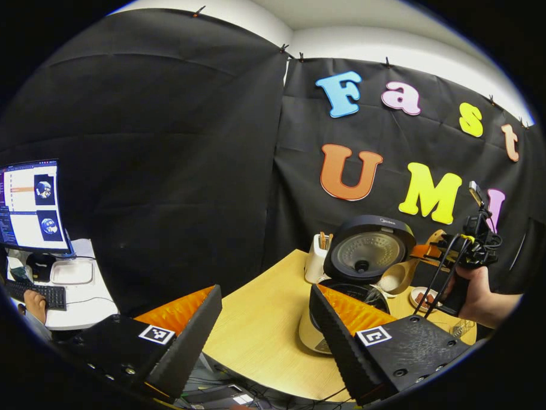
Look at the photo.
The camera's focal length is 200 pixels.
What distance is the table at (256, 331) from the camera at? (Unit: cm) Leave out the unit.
40.7
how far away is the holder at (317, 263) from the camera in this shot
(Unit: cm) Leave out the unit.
66.4
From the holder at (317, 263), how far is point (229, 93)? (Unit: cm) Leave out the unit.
90.7
